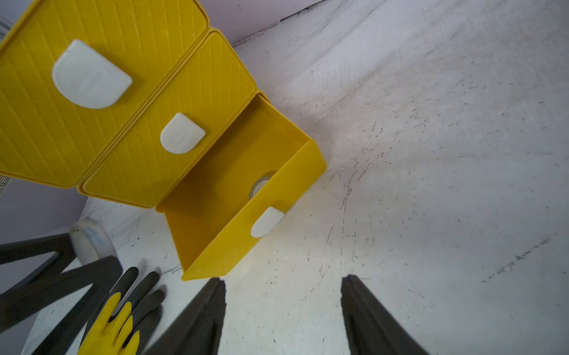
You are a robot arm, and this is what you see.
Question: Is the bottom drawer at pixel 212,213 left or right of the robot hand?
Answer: Left.

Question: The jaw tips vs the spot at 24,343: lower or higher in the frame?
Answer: Higher.

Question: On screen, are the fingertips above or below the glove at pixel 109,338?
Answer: Above.

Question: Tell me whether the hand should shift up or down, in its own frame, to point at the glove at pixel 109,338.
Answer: Down.

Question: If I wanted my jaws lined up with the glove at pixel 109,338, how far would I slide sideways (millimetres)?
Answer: Left: 233 millimetres.

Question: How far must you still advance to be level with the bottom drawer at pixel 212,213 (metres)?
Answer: 0.173 metres.

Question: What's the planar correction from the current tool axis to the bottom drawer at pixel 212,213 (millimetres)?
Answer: Left: 103 millimetres; down: 92 millimetres.

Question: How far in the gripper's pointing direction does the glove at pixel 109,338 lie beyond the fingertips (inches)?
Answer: 3.3 inches.

